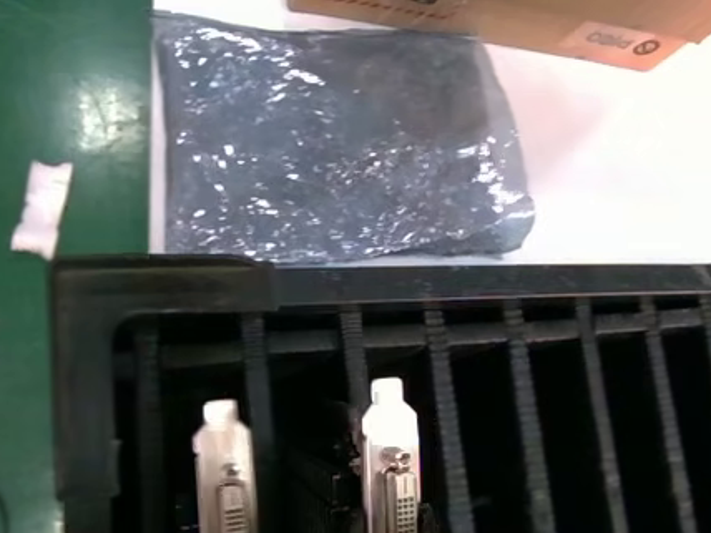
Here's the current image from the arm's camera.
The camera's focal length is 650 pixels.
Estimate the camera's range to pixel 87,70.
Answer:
42.8 inches
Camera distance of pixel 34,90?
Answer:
41.4 inches
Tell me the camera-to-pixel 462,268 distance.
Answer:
10.3 inches
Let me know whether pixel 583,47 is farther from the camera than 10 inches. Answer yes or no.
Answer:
Yes
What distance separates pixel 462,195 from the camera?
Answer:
16.7 inches
